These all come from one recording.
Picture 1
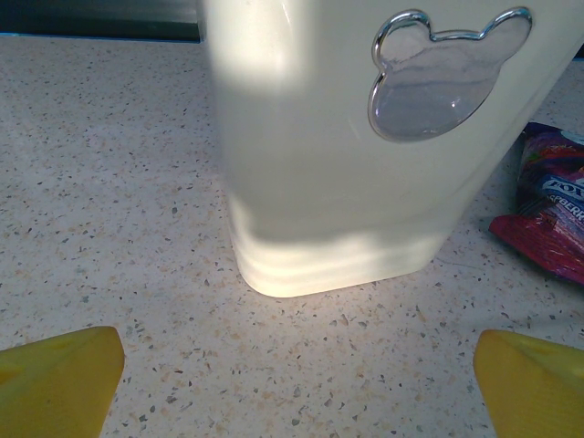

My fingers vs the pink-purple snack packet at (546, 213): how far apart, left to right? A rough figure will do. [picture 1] right by 13cm
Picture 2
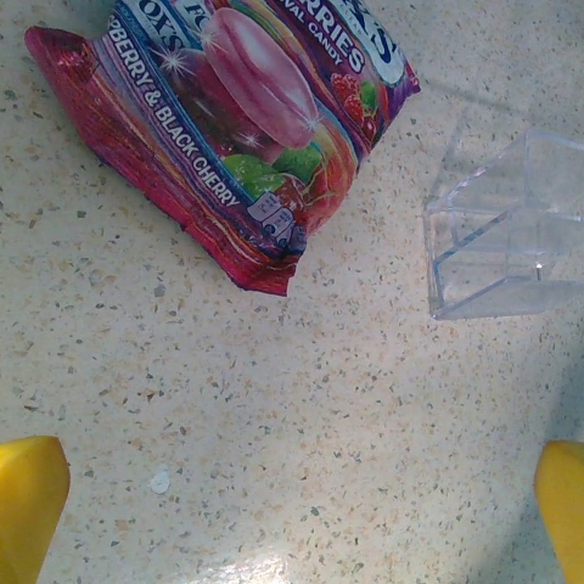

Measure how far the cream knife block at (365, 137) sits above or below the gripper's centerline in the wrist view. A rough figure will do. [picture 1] up by 4cm
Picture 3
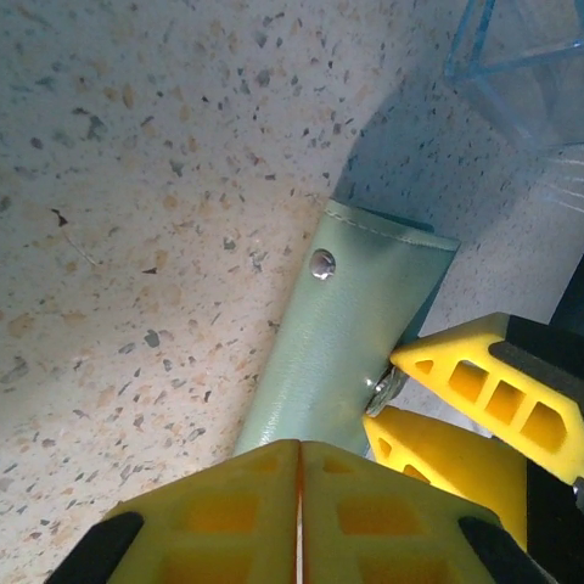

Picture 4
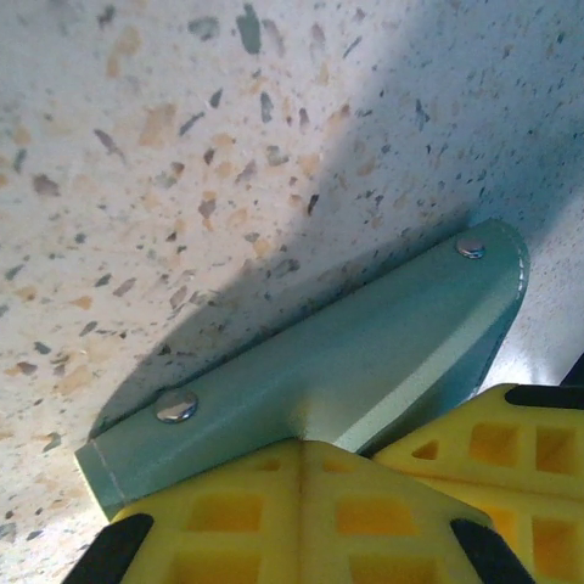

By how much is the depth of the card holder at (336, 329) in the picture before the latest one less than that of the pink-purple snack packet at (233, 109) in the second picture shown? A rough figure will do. 4cm
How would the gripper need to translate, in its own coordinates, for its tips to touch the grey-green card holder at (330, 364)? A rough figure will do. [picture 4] right by 1cm; up by 2cm; forward by 0cm
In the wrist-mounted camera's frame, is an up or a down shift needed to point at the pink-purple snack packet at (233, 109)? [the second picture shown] up
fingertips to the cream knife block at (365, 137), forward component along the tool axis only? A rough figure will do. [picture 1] roughly 5cm
